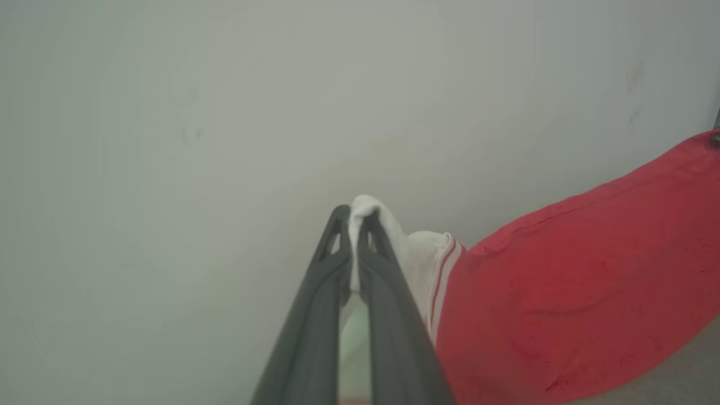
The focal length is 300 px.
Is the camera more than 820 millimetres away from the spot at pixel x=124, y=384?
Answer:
nope
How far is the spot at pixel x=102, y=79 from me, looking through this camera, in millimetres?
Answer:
approximately 241 millimetres
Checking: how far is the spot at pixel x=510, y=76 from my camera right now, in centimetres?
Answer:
approximately 35.8 centimetres
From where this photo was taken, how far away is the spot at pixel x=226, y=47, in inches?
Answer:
approximately 10.2 inches
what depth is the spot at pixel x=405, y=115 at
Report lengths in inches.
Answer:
approximately 13.2 inches
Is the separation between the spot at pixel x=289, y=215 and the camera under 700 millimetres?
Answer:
yep
